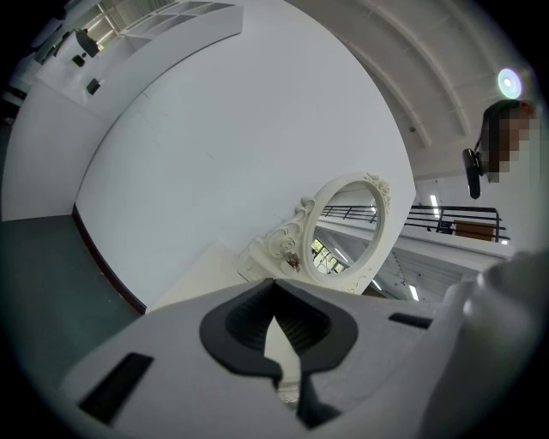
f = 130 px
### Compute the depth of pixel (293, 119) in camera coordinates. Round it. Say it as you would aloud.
fifty-five centimetres

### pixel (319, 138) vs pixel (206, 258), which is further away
pixel (319, 138)

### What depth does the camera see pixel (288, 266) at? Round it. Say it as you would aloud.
forty-nine centimetres

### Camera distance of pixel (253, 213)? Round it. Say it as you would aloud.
fifty-six centimetres

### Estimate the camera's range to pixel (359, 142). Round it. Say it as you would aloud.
sixty-four centimetres

